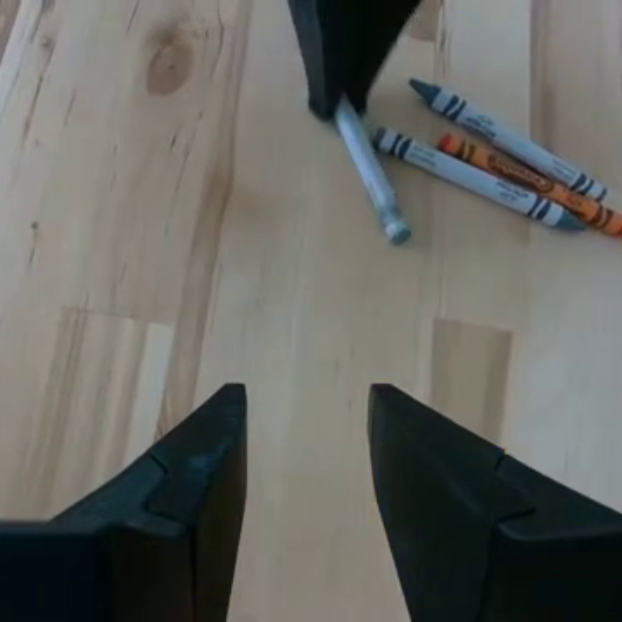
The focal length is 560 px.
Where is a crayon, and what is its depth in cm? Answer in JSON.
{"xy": [399, 145], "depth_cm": 22.3}
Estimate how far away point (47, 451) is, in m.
0.18
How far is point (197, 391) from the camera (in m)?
0.20
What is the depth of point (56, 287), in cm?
20.0
